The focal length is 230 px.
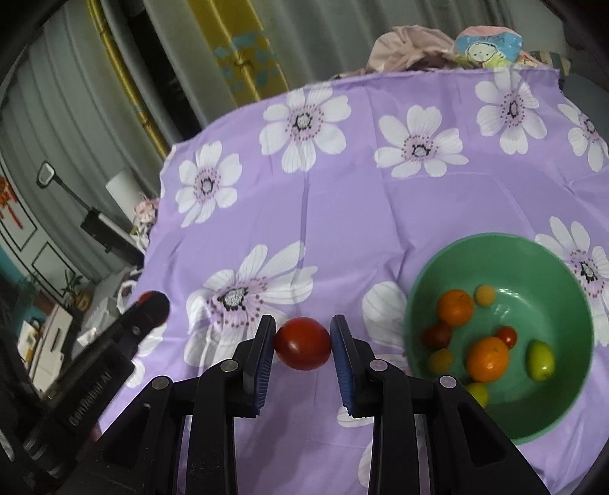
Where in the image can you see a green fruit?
(539, 360)

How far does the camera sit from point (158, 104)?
0.749 metres

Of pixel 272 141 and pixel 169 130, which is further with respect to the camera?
pixel 169 130

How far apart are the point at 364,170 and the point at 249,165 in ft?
0.968

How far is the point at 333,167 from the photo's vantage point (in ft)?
1.703

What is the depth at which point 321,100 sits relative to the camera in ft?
1.592

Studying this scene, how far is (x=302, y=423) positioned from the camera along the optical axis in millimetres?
203

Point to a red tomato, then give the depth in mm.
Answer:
(303,345), 108 mm

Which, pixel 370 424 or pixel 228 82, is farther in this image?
pixel 228 82

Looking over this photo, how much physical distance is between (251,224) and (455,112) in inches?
22.57

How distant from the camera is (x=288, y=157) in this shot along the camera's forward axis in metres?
0.543

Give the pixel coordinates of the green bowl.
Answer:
[556,404]

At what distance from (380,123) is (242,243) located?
42.6 centimetres

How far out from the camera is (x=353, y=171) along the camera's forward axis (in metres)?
0.494

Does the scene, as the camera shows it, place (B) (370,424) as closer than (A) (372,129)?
Yes

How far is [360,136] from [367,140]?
19mm

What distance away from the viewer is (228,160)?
0.578 m

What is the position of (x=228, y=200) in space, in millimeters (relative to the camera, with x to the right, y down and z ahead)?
(-205, -166, 597)

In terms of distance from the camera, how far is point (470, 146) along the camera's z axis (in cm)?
42.5

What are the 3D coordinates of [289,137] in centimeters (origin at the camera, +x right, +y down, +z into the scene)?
(-3.6, -30.7, 52.4)
